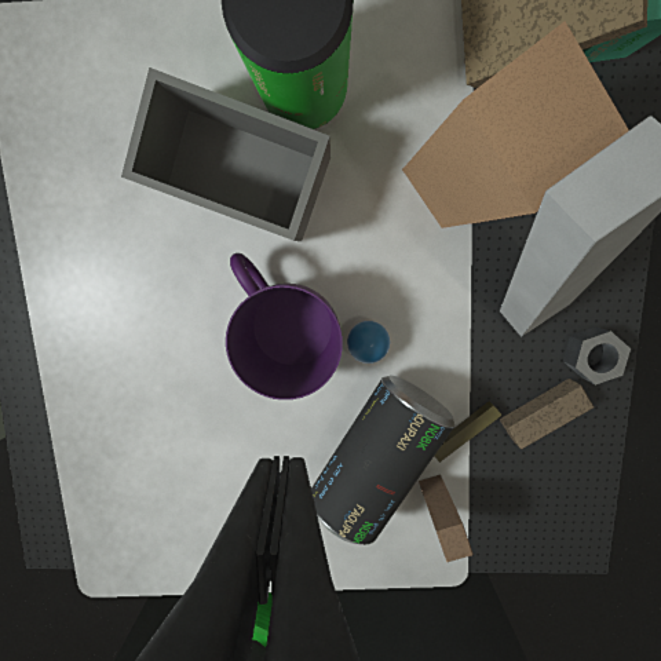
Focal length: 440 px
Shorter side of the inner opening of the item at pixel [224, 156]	2 inches
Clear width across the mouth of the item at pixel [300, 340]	3 inches
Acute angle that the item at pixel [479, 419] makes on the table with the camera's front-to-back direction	45°
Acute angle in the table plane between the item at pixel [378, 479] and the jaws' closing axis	58°
